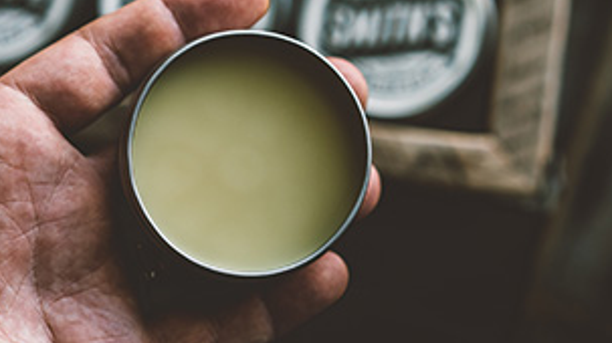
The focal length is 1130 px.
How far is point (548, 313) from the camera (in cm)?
41.4
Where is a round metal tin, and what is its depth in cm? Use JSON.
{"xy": [346, 116], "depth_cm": 29.3}
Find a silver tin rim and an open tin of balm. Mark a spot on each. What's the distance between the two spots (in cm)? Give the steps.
Silver tin rim: at (132, 132), depth ≈ 28.2 cm
Open tin of balm: at (243, 160), depth ≈ 29.6 cm
Gap in the image plane ≈ 2.9 cm
Depth gap = 29.6 − 28.2 = 1.4 cm
Total distance = √(gap in the image plane² + depth gap²) = √(2.9² + 1.4²) = 3.2 cm
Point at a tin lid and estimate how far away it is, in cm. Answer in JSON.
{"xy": [402, 17], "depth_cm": 35.6}
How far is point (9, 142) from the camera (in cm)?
28.6
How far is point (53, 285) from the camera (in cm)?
29.3
